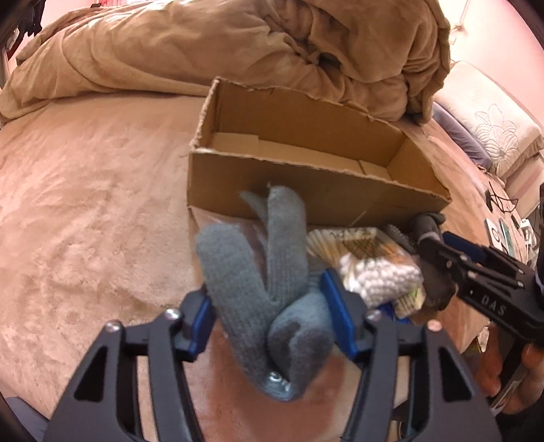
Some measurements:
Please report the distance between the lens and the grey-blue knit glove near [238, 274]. 94 mm.
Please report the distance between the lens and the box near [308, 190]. 139 mm.
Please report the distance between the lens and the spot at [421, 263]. 155 mm.
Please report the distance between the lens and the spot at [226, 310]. 88 mm.
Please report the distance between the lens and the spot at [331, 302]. 92 mm.
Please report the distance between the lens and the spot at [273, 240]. 106 mm.
